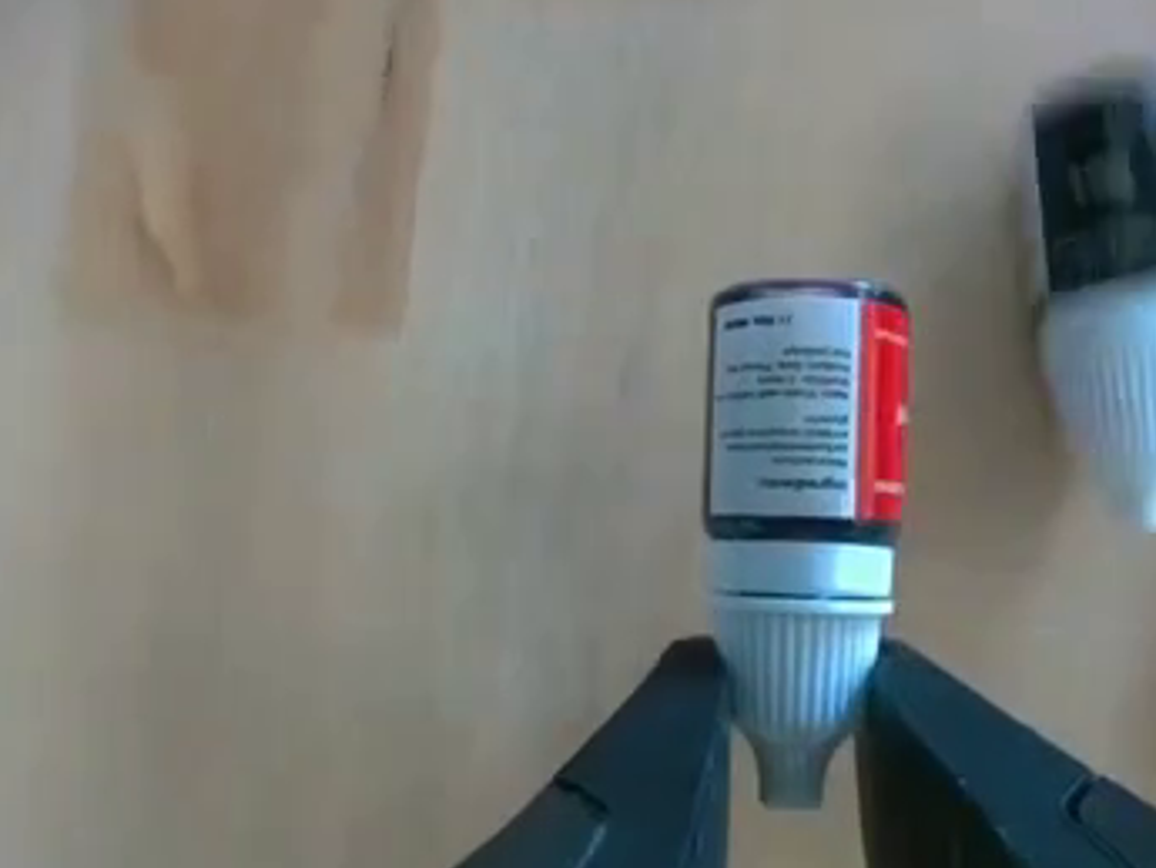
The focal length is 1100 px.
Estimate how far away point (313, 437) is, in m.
0.13
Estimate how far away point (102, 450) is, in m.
0.13
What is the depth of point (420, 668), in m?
0.12
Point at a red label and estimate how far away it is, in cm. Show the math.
Pixel: (882, 484)
Edges: (879, 521), (887, 303)
Apparent span = sqrt((887 - 879)^2 + (521 - 303)^2) = 218 px
Actual span ≈ 1.8 cm
Depth = focal length * actual span / apparent span = 1100 * 1.8 / 218 = 9.1 cm
